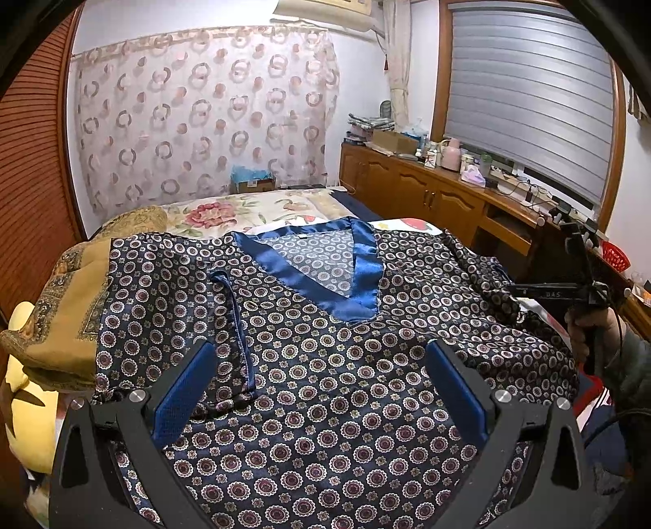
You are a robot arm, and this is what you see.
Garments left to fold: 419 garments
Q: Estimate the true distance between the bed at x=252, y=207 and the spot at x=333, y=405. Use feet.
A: The distance of the bed at x=252, y=207 from the spot at x=333, y=405 is about 3.9 feet.
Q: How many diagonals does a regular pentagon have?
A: A regular pentagon has five diagonals.
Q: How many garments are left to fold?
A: 419 garments
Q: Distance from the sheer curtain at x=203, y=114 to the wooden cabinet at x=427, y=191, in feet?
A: A straight line from the wooden cabinet at x=427, y=191 to the sheer curtain at x=203, y=114 would be 5.8 feet long.
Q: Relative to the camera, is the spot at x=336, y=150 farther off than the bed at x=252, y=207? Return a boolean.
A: true
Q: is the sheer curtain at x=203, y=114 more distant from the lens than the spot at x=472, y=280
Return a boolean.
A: true
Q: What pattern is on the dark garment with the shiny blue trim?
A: Small round medallions
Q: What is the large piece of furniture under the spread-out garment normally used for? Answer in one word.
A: Sleeping
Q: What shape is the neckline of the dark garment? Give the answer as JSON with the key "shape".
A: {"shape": "V"}
